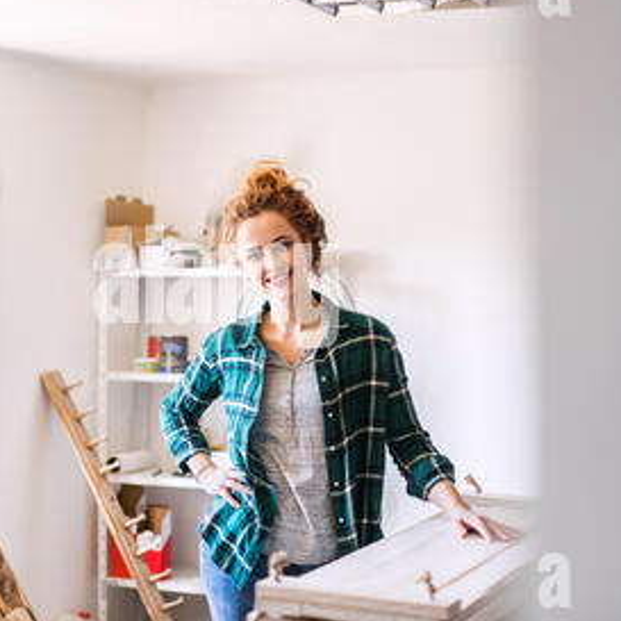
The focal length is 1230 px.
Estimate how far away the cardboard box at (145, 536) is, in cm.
419.5
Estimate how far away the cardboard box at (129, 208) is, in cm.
428.5
